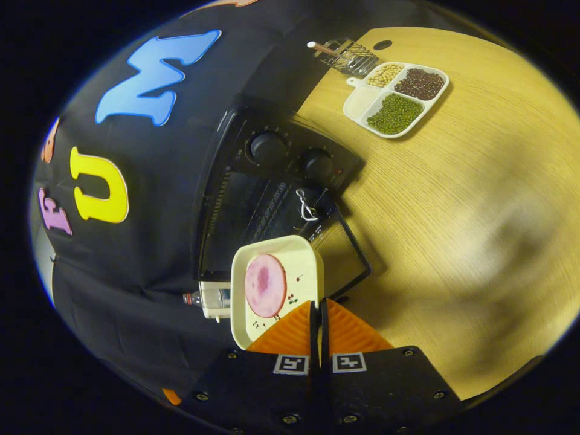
how far behind pixel (347, 289), depth-wise, is pixel (376, 146)? A rough figure will do.

3 cm

From where the camera is, is pixel (421, 292) the more distant one compared to pixel (344, 229)?

no

Which one's nearer, pixel (389, 316) or pixel (439, 252)?

pixel (439, 252)

What is the distance between the camera and pixel (381, 184)? A rough figure will do.

23 cm

Compute the norm of the vector from pixel (439, 252) to pixel (376, 146). A rough figure will do.

18 cm

